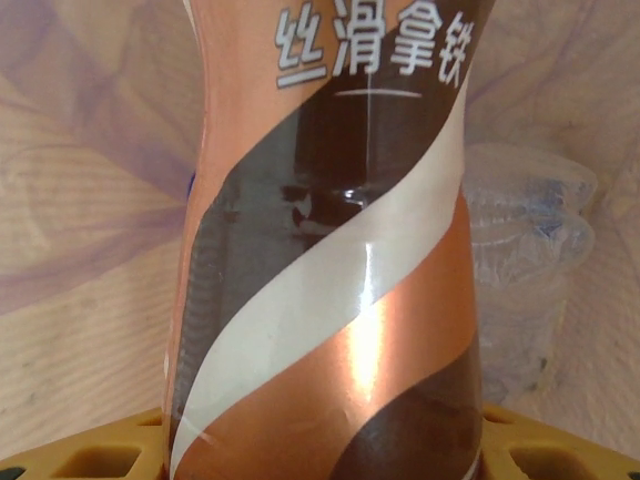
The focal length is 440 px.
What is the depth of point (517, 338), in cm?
25.0
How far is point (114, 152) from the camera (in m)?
0.169
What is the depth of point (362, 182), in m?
0.058
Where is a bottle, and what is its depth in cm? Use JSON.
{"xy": [322, 407], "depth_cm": 5.4}
